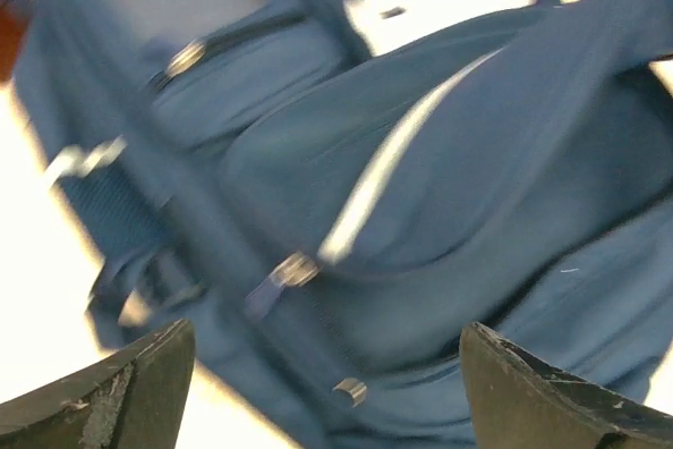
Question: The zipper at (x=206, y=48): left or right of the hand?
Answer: left

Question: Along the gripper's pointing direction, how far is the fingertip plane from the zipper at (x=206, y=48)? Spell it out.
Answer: nineteen centimetres

